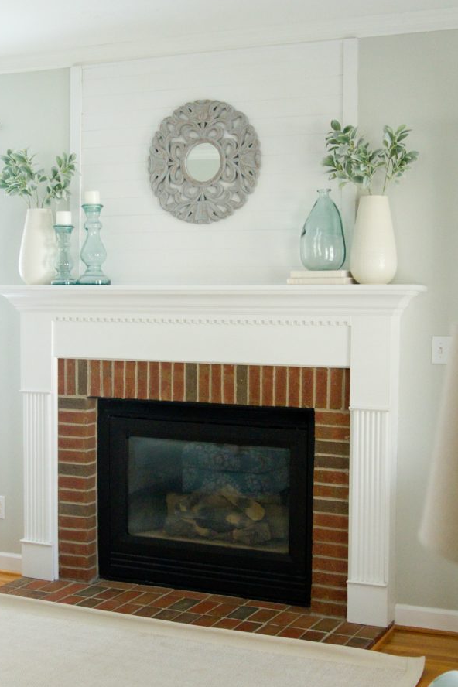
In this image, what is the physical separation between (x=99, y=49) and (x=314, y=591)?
2587mm

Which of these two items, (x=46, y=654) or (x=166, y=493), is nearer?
(x=46, y=654)

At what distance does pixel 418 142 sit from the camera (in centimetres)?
358

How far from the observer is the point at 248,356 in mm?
3742

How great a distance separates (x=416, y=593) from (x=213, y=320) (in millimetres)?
1415

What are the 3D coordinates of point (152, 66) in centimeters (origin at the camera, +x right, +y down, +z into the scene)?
(-35, -125, 397)

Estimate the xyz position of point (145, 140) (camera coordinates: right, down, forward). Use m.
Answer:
(-0.38, -0.92, 4.01)

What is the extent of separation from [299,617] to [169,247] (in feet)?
5.56

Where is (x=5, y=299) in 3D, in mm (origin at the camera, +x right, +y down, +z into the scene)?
(-1106, -220, 4341)

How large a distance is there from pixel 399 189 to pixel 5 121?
1.98 meters

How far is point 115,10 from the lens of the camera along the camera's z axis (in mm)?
3491

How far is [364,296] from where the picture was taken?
3503 mm

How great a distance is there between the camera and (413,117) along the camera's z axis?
3.58m

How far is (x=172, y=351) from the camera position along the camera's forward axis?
388 cm

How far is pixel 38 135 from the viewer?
423cm

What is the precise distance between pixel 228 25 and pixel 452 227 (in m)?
1.26

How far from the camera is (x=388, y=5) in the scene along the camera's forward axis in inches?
135

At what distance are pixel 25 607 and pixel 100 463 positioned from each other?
0.72 meters

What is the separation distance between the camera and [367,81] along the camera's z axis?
364 cm

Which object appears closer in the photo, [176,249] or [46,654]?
[46,654]
